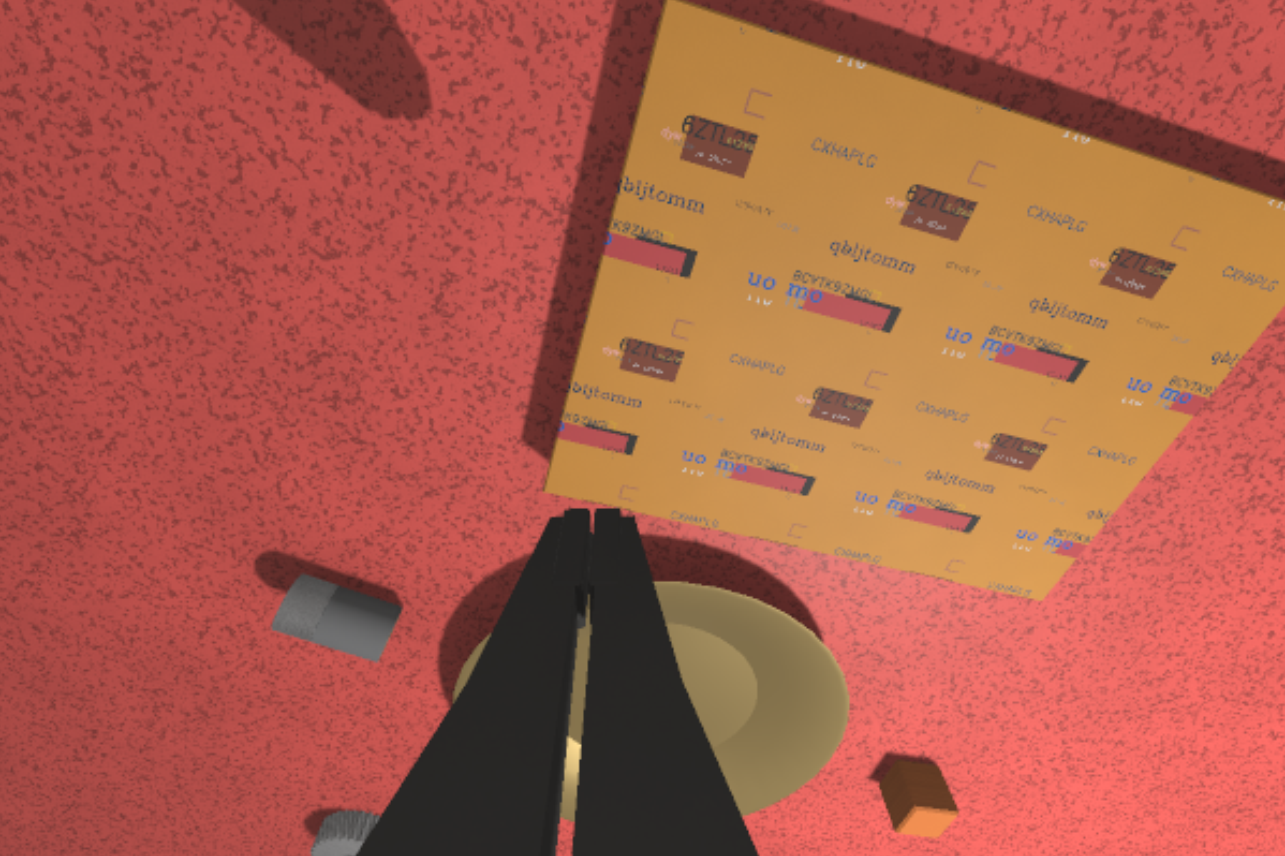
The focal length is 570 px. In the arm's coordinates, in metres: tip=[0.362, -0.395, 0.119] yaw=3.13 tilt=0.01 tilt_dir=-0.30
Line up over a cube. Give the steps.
Cube: pixel (917, 799)
Where the gripper would land: (612, 358)
Error right in the picture ~ 0.166 m
Error up in the picture ~ -0.278 m
Picture right, in the arm's axes = (cos(yaw), sin(yaw)) = (cos(3.13), sin(3.13)) = (-1.000, 0.012)
Picture up, in the arm's axes = (-sin(yaw), cos(yaw)) = (-0.012, -1.000)
Move = error right * picture right + error up * picture up = 0.166 * (-1.000, 0.012) + (-0.278) * (-0.012, -1.000) = (-0.163, 0.280) m
Target = tip + move = (0.362, -0.395) + (-0.163, 0.280) = (0.199, -0.115) m
Length of the move = sqrt((-0.163)**2 + 0.280**2) = 0.324 m
Lined up already (within 0.02 m)? 0.324 >= 0.02, so no
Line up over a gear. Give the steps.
Gear: pixel (342, 839)
Where the gripper would land: (612, 358)
Error right in the picture ~ -0.179 m
Error up in the picture ~ -0.333 m
Picture right, in the arm's axes = (cos(yaw), sin(yaw)) = (cos(3.13), sin(3.13)) = (-1.000, 0.012)
Picture up, in the arm's axes = (-sin(yaw), cos(yaw)) = (-0.012, -1.000)
Move = error right * picture right + error up * picture up = -0.179 * (-1.000, 0.012) + (-0.333) * (-0.012, -1.000) = (0.183, 0.331) m
Target = tip + move = (0.362, -0.395) + (0.183, 0.331) = (0.545, -0.064) m
Length of the move = sqrt(0.183**2 + 0.331**2) = 0.378 m
Lined up already (within 0.02 m)? 0.378 >= 0.02, so no
